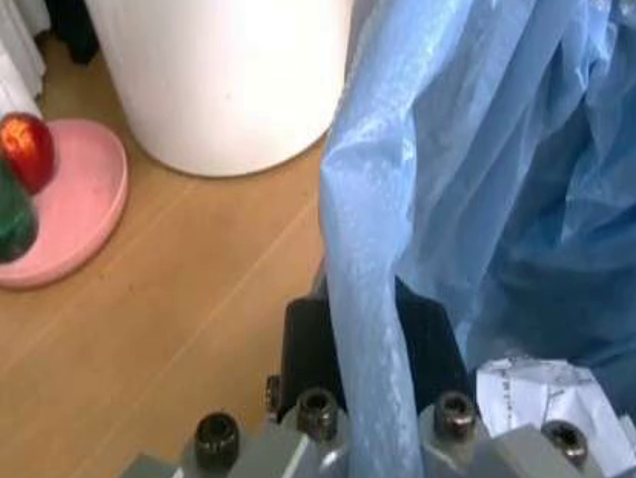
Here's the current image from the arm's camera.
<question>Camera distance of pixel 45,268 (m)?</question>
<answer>The z-distance from the camera to pixel 45,268 is 0.583 m.</answer>
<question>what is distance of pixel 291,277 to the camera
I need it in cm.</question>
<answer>From where the picture was taken, pixel 291,277 is about 58.4 cm away.</answer>
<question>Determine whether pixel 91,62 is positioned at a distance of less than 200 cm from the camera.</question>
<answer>yes</answer>
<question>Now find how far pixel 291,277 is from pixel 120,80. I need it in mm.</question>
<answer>From pixel 120,80 to pixel 291,277 it is 293 mm.</answer>
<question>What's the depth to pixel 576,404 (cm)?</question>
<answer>In camera coordinates, pixel 576,404 has a depth of 23.1 cm.</answer>
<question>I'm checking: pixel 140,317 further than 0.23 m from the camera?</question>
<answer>yes</answer>
